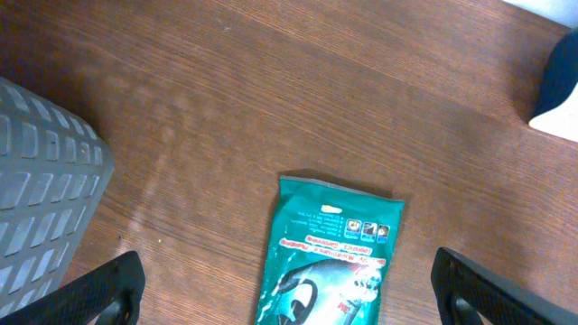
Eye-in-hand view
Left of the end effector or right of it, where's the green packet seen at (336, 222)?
right
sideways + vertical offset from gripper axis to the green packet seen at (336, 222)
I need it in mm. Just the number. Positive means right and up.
[50, -123]
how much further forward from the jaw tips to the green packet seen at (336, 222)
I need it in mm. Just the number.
182
